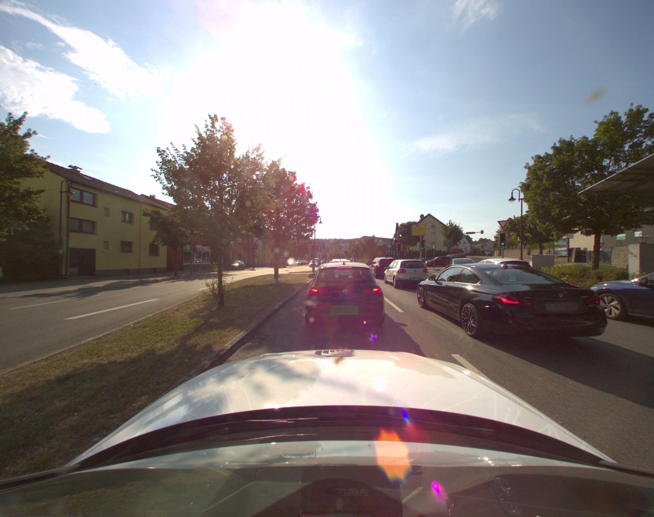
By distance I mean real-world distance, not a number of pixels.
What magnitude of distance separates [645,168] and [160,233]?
29535 mm

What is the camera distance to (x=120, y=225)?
72.4 feet

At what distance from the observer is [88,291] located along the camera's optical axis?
12.7 m

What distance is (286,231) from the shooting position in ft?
52.0

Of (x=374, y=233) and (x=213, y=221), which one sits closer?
(x=213, y=221)

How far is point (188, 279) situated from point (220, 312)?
16655mm

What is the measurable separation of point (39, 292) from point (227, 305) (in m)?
12.4

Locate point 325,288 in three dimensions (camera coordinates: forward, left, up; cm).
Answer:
(508, 14, -65)

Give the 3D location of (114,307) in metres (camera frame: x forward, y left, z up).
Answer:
(8.08, 7.18, -1.64)

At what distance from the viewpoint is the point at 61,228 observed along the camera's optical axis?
1717 cm

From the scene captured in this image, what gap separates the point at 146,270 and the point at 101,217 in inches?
273

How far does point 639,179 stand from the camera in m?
9.40

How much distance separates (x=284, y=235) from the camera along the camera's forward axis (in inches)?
639

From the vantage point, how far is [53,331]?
5.38 metres

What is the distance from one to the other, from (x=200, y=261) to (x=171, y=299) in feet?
96.3

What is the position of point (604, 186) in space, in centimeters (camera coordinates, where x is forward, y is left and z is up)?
(982, -1093, 280)

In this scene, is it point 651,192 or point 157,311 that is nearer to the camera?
point 157,311

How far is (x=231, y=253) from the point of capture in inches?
1794

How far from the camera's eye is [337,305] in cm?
496

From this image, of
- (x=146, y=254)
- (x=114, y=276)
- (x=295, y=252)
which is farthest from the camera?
(x=295, y=252)

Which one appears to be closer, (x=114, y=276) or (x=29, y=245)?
(x=29, y=245)

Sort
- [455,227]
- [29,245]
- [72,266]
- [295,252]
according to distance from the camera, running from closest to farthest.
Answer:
[29,245], [72,266], [455,227], [295,252]

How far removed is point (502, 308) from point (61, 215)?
2564cm
